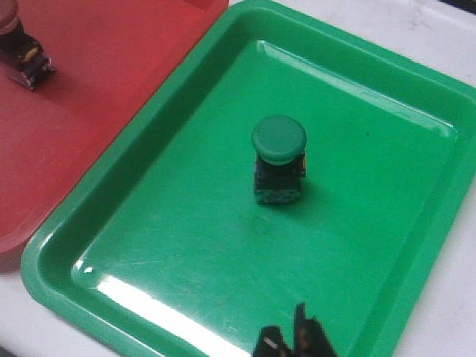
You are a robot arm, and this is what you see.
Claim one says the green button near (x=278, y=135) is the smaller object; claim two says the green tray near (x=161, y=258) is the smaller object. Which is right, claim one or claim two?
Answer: Claim one.
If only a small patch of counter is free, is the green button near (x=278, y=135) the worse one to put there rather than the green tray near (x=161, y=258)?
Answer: No.
